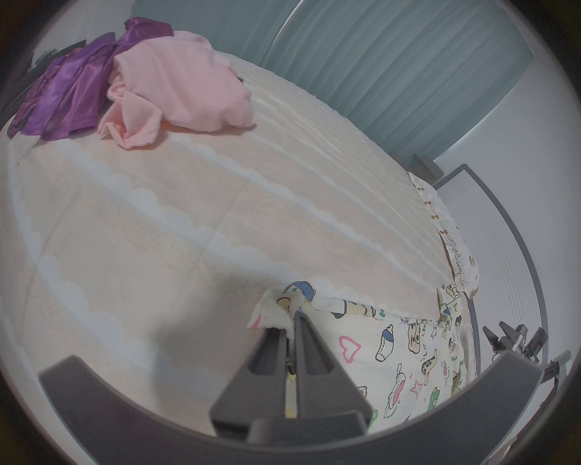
Input: Quick one: depth of the spot at [280, 254] in cm? Tell me briefly.
Output: About 11 centimeters.
Input: From the camera's point of view, is the spot at [217, 231] more than 17 centimeters away? Return a boolean.
Output: False
Input: Roughly how far is the spot at [416, 235] from the spot at [280, 254] in the actual scene in cm? Tell me briefly.
Output: About 39 centimeters, straight-line.
Input: From the camera's viewpoint, is the spot at [427, 253] closer in than the spot at [282, 147]? Return a boolean.
Output: False
Input: Please give distance of the spot at [247, 202] from the spot at [217, 231]. Measure in cm. Tell me briefly.
Output: Estimated: 4 centimeters.
Input: Please tell me the depth of the spot at [416, 235] as seen from the camera. Measure in cm. Tell me briefly.
Output: It's 33 centimeters away.
Input: Let me know the depth of the spot at [247, 202]. Measure in cm. Tell me briefly.
Output: Roughly 12 centimeters from the viewpoint.
